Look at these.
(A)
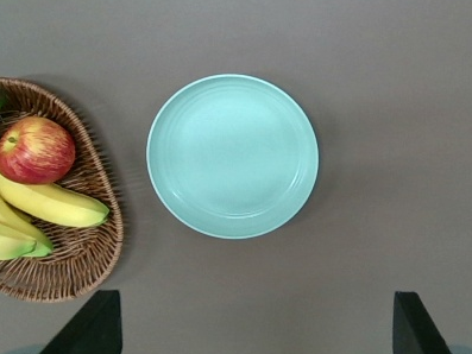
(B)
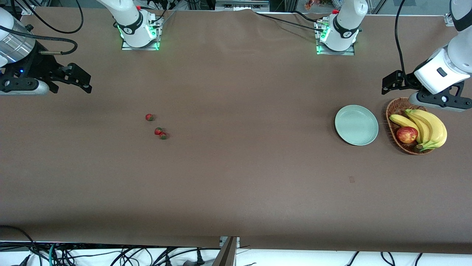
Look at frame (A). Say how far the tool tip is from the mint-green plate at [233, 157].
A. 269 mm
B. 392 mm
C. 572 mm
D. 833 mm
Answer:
B
